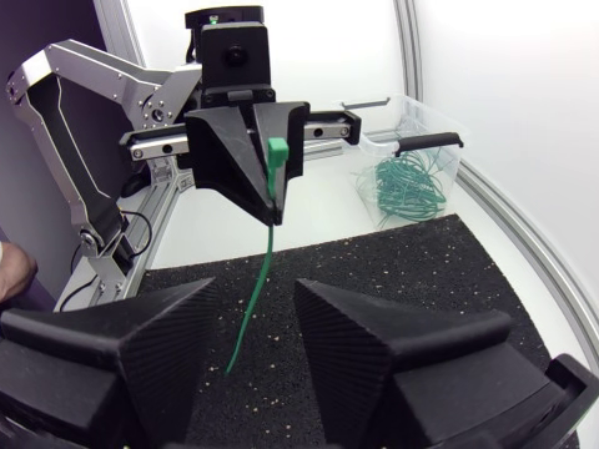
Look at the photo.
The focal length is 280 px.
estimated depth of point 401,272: 15.6 inches
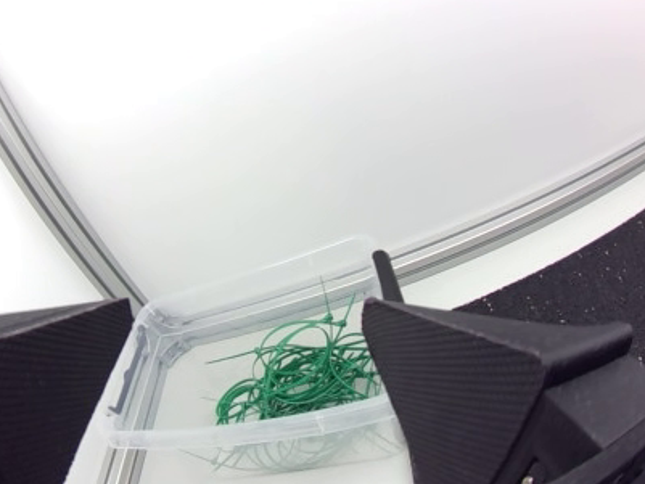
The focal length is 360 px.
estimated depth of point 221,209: 19.0 inches
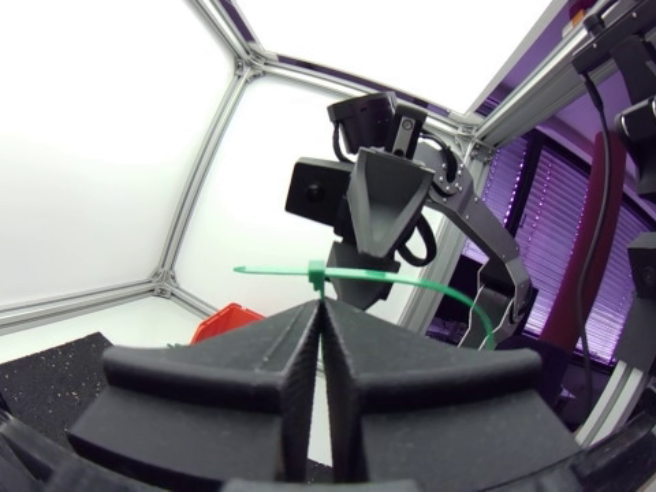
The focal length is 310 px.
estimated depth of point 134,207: 26.3 inches
